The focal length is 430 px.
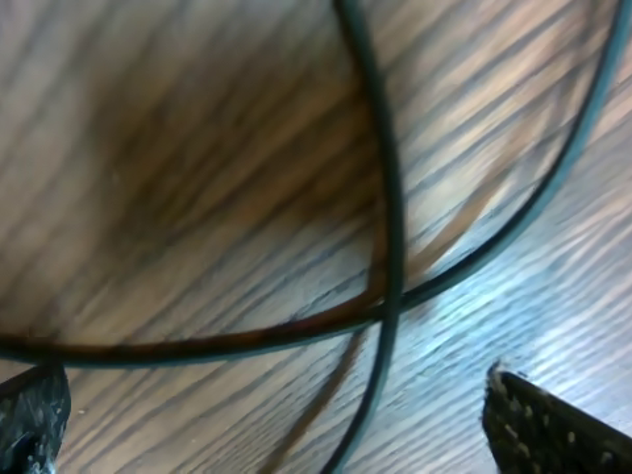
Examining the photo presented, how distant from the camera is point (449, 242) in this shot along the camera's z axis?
10.5 centimetres

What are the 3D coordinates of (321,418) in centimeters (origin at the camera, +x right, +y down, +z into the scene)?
(0.1, 5.2, 12.3)

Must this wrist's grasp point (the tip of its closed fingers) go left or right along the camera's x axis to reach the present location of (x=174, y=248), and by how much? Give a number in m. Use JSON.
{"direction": "left", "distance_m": 0.024}

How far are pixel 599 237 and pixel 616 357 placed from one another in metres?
0.041

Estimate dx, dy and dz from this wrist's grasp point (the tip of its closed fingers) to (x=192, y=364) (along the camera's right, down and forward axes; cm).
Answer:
(-2.4, -0.1, 1.3)

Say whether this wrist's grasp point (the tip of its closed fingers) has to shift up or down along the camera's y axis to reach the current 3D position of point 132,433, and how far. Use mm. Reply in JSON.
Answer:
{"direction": "down", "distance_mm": 22}

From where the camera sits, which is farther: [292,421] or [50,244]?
[292,421]

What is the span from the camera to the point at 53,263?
0.307 ft

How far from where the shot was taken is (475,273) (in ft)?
0.361

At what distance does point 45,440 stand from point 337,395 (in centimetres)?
7.2

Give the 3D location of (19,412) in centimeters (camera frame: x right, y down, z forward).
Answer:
(-5.4, 3.2, 7.4)

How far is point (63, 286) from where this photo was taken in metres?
0.096

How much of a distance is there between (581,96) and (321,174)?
58 millimetres

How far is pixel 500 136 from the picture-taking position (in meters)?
0.097

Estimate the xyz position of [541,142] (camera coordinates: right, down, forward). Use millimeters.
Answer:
(50, -21, 98)

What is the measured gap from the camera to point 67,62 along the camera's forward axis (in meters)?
0.078

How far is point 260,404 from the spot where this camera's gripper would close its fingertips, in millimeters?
27

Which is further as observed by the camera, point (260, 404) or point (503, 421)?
point (260, 404)

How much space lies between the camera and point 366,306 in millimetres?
109

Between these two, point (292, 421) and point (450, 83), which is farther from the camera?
point (292, 421)

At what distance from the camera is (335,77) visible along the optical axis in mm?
87

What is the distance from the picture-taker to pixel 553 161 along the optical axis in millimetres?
101

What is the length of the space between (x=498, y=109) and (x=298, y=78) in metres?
0.043

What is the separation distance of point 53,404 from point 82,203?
43 mm

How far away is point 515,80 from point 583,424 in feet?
0.217
